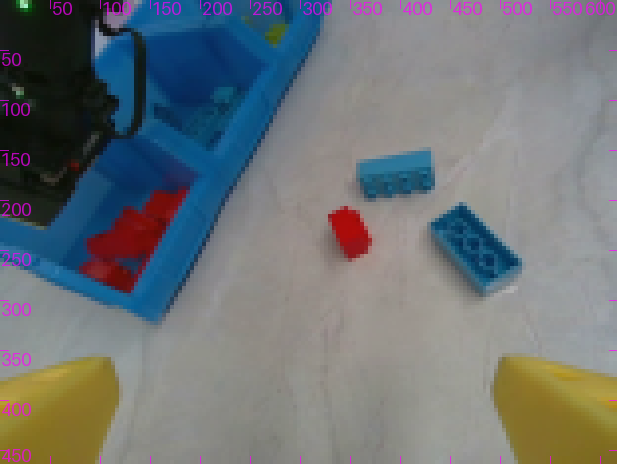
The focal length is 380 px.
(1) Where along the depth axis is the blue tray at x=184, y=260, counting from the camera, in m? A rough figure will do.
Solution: About 0.36 m
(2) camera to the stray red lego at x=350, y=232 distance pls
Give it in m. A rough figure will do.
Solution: About 0.31 m
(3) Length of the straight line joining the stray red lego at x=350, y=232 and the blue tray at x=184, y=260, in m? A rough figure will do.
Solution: About 0.16 m
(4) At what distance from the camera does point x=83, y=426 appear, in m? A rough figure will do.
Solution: About 0.08 m
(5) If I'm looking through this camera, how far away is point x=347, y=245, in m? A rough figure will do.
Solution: About 0.31 m
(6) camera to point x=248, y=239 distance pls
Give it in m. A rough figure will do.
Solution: About 0.38 m
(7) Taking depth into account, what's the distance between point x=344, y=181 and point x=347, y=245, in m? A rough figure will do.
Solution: About 0.09 m
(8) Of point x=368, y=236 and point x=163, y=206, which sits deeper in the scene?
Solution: Point x=163, y=206
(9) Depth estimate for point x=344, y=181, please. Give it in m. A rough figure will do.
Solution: About 0.37 m
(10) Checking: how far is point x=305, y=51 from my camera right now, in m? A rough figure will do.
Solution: About 0.47 m
